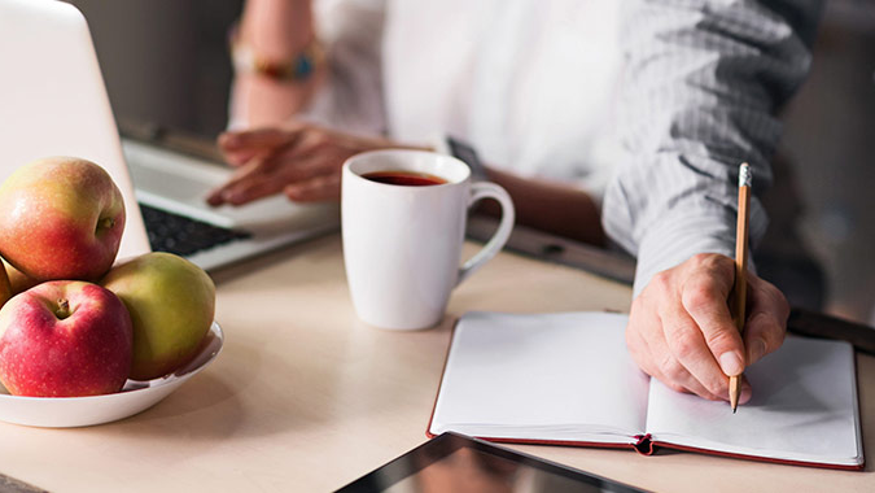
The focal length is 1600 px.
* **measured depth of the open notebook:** 94.5 cm
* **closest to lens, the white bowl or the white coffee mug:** the white bowl
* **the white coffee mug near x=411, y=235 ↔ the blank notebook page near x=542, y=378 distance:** 12.6 cm
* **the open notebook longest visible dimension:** 24.7 cm
